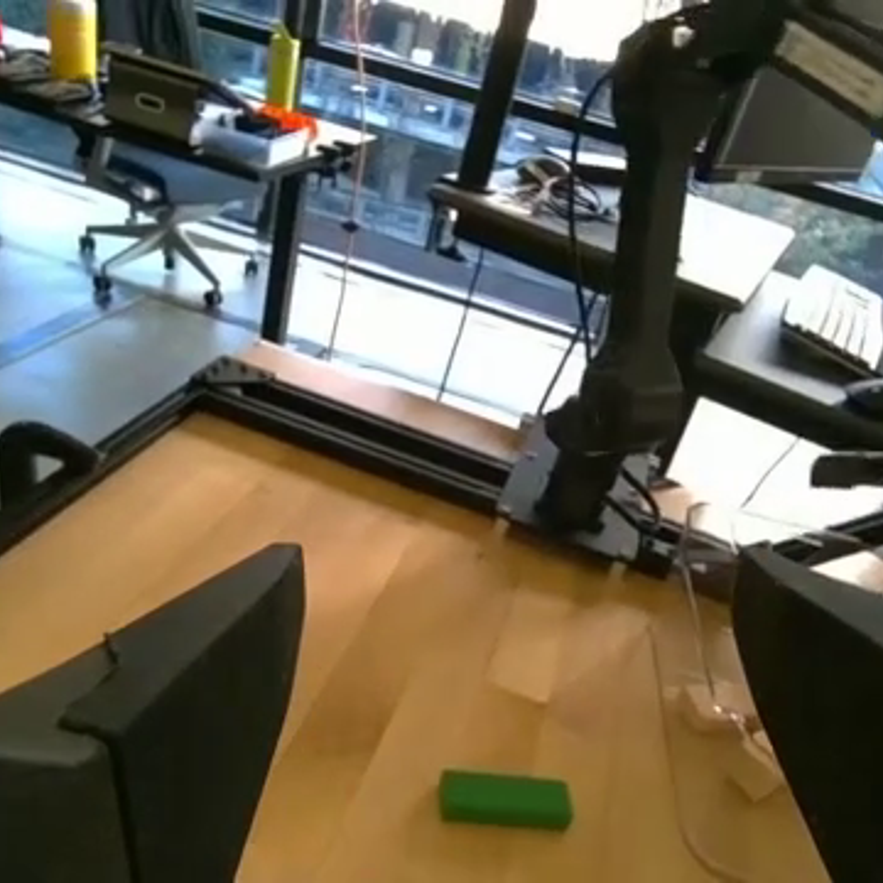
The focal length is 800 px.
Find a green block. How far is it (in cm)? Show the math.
Pixel: (518, 800)
Edge pixels: (439, 794), (571, 806)
Size in pixels = √((571 - 439)² + (806 - 794)²) = 133 px
Actual size ≈ 7.8 cm
Distance = focal length × actual size / size in pixels = 800 × 7.8 / 133 = 46.9 cm
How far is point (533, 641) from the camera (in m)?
0.60
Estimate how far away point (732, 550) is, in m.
0.71
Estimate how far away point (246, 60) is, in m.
3.33
